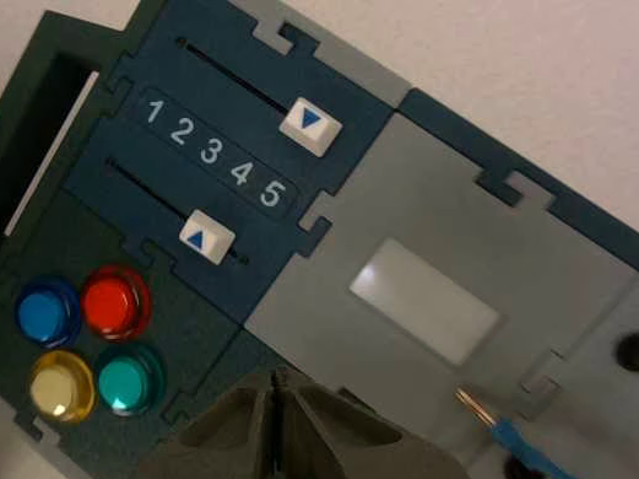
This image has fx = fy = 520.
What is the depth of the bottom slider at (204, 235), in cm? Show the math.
Real span: about 2.0 cm
Opposite edges: (185, 222), (228, 251)
Span in the image = sqrt((228 - 185)^2 + (251 - 222)^2) = 52 px
Depth = focal length * real span / span in the image = 520 * 2.0 / 52 = 20.0 cm
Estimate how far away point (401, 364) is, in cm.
19.6
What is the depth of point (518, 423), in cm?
18.8
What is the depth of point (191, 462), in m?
0.08
